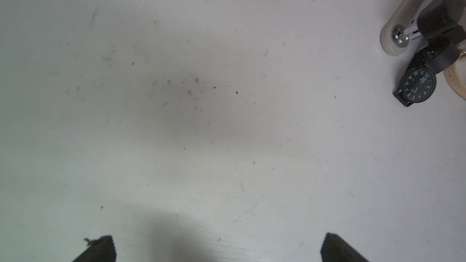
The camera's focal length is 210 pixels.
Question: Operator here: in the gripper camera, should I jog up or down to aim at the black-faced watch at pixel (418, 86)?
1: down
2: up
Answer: 2

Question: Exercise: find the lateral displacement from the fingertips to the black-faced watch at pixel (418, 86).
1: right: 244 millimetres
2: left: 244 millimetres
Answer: 1

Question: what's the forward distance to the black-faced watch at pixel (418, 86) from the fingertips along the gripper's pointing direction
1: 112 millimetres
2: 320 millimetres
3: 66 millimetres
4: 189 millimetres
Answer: 4

